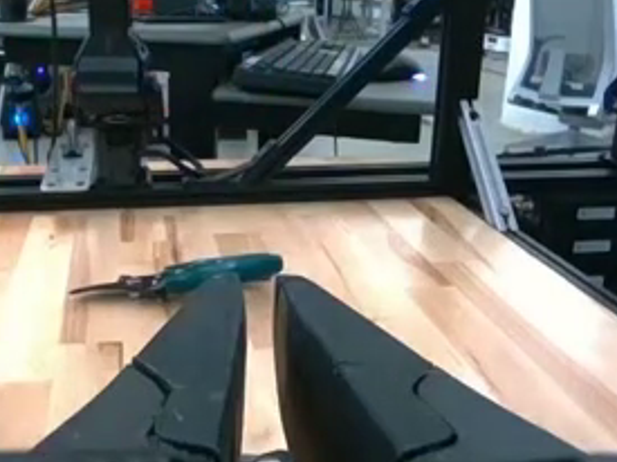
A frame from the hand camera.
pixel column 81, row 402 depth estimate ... 0.407 m
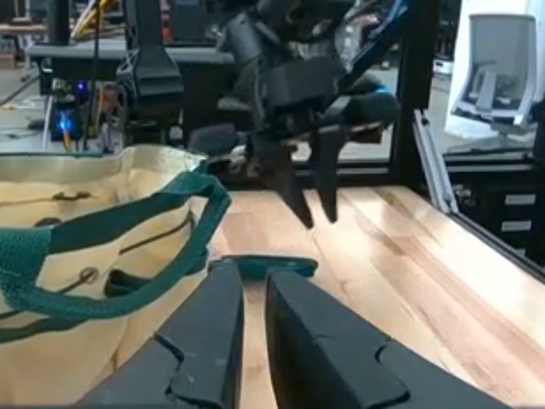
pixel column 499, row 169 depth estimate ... 0.865 m
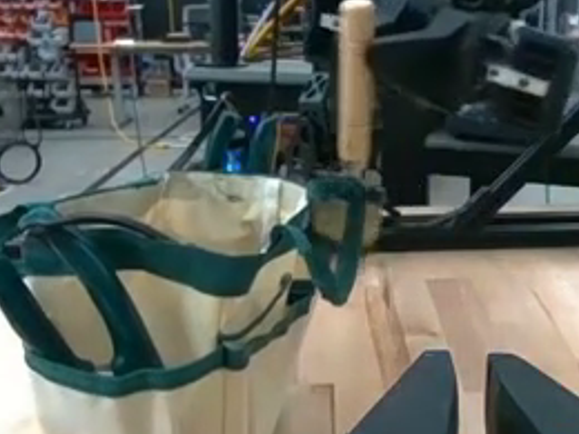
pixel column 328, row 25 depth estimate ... 0.482 m
